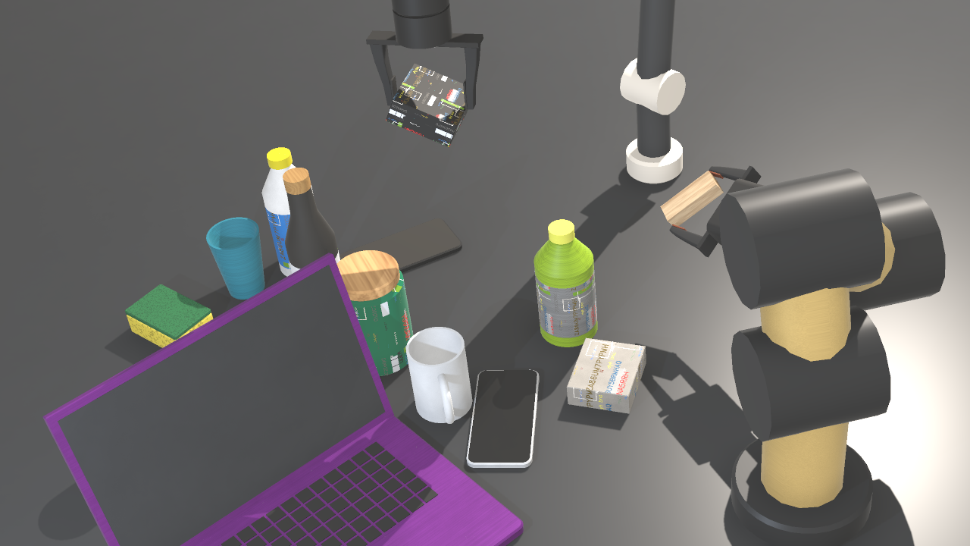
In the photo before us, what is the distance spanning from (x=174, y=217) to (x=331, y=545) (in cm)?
67.9

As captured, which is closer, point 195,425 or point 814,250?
point 814,250

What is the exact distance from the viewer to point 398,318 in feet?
5.304

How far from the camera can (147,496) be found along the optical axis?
1428 mm

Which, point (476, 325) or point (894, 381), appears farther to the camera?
point (476, 325)

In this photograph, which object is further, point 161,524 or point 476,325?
point 476,325

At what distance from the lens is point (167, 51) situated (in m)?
2.323

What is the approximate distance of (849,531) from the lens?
1394 millimetres

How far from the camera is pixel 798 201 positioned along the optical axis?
1.241m

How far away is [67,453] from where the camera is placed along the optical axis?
1368 millimetres

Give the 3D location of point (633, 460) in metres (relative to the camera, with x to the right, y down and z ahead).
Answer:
(0.161, 0.204, 1.519)

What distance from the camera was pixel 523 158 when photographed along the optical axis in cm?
198.3

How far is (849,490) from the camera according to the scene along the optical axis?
4.634 feet

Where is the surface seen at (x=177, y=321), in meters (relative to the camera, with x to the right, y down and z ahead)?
(-0.379, 0.059, 1.721)

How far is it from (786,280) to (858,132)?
0.786 m

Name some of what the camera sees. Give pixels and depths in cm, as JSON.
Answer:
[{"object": "sponge", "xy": [166, 315], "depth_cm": 173.1}]

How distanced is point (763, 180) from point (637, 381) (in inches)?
17.03

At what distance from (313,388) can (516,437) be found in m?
0.231
